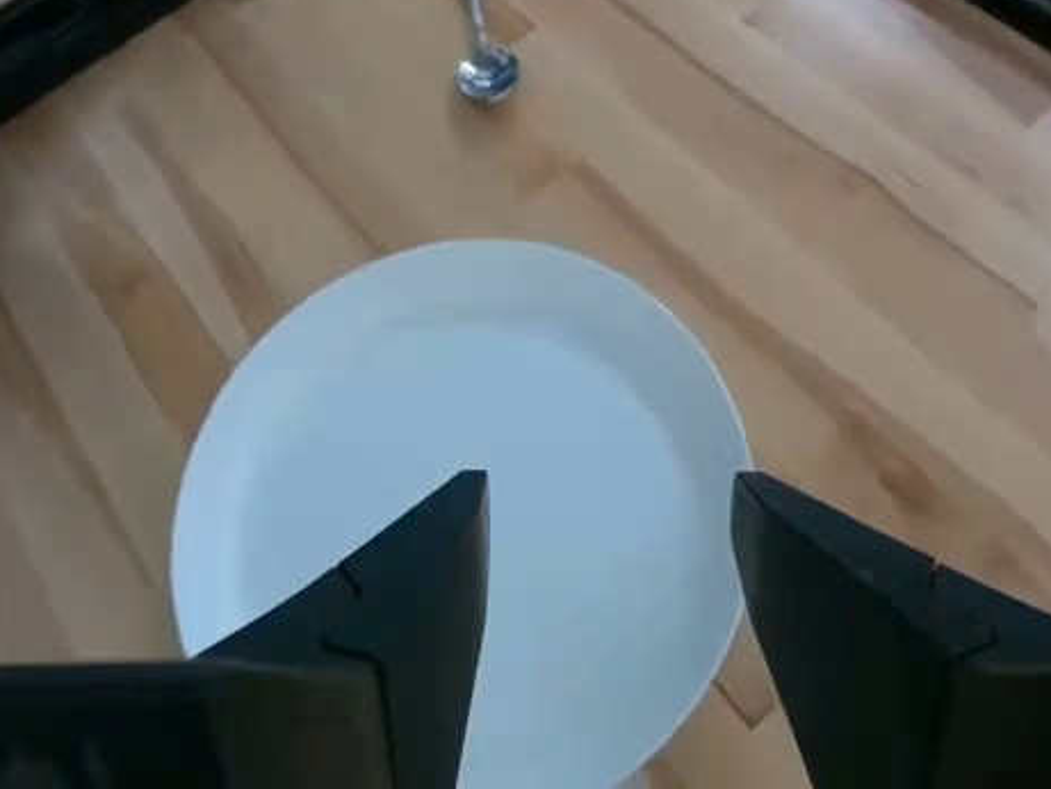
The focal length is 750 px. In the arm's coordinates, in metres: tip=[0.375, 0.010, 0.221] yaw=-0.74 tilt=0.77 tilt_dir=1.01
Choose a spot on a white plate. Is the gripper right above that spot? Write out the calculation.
White plate: at (484, 356)
Spot straight below the gripper: (677, 625)
Error right in the image ≈ -0.090 m
Error up in the image ≈ 0.132 m
Image right, in the arm's axes = (cos(yaw), sin(yaw)) = (cos(-0.74), sin(-0.74)) = (0.738, -0.674)
Image up, in the arm's axes = (-sin(yaw), cos(yaw)) = (0.674, 0.738)
Move = error right × image right + error up × image up = -0.090 × (0.738, -0.674) + 0.132 × (0.674, 0.738) = (0.023, 0.158) m
Target = tip + move = (0.375, 0.010) + (0.023, 0.158) = (0.398, 0.168) m
Distance to move = √(0.023² + 0.158²) = 0.160 m
Lined up (within 0.02 m)? 0.160 ≥ 0.02, so no
